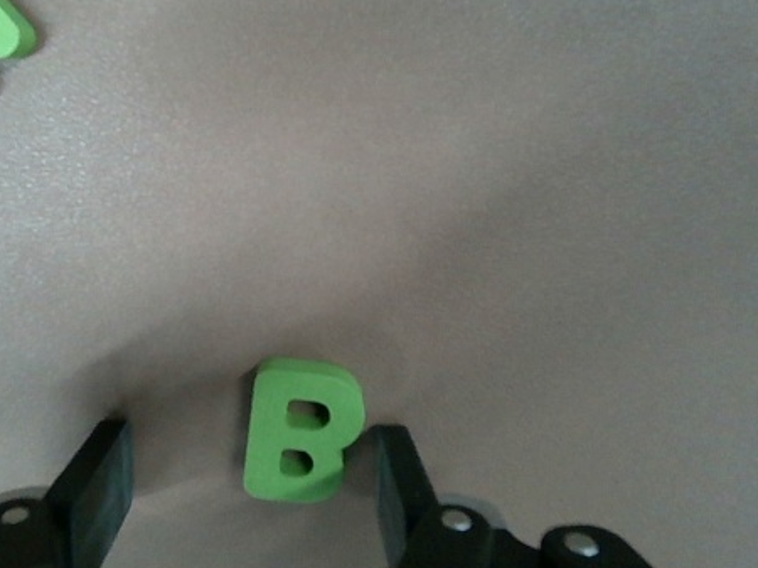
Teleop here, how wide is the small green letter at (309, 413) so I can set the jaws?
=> About 0.9 in.
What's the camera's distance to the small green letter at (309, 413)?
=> I'd estimate 5.8 in.
